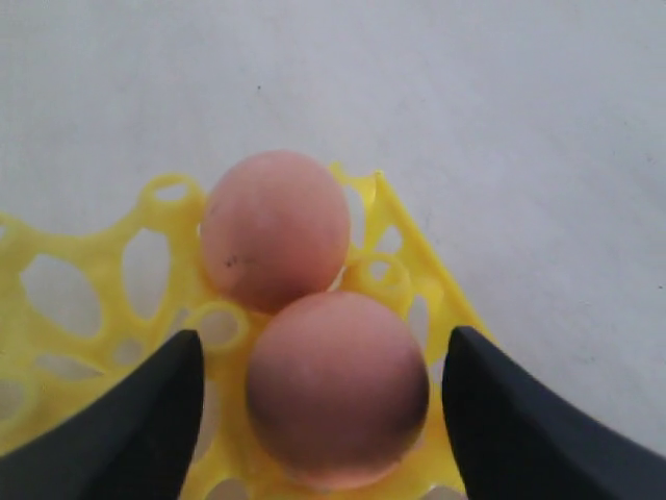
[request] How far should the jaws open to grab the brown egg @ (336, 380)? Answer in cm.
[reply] 4.0
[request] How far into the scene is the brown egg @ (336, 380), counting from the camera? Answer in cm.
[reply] 10.4
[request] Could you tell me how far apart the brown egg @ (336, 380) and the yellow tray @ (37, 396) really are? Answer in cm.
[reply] 7.9
